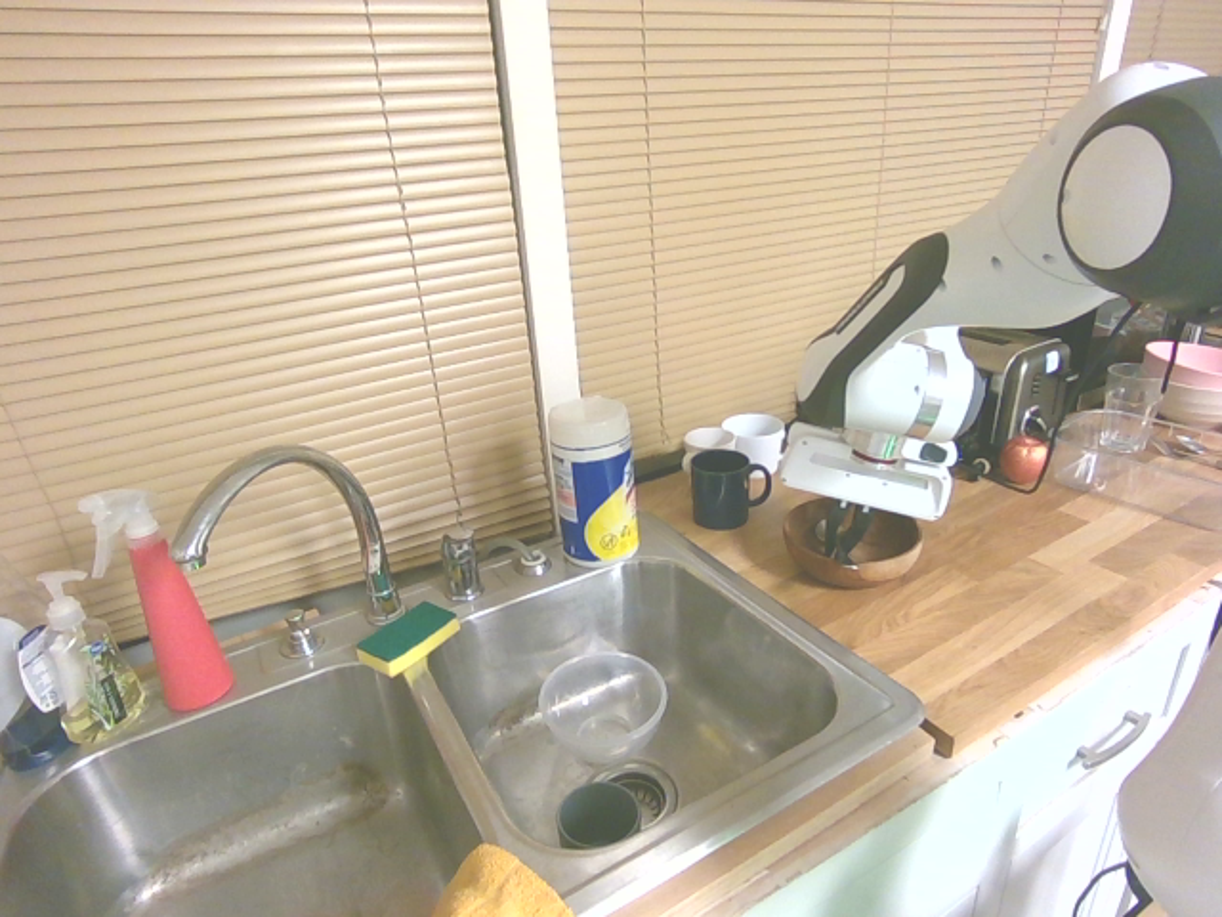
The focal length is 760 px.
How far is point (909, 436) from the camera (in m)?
0.757
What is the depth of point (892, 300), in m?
0.619
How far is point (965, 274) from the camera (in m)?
0.567
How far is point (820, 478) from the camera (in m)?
0.913
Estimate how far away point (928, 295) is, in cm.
59.1
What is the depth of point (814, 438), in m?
0.894
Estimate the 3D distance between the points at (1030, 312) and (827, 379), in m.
0.197
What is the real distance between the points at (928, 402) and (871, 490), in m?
0.198
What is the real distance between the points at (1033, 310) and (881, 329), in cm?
11.8
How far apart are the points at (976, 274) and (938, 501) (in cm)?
39.6
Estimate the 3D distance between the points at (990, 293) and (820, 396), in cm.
20.4
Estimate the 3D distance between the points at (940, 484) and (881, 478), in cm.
6.5
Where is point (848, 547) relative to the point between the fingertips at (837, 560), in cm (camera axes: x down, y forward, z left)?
-2.0, -2.4, -0.7
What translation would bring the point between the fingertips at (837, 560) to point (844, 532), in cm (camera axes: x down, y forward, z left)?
-4.0, -3.2, 0.0
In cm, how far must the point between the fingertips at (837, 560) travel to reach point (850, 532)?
5.3
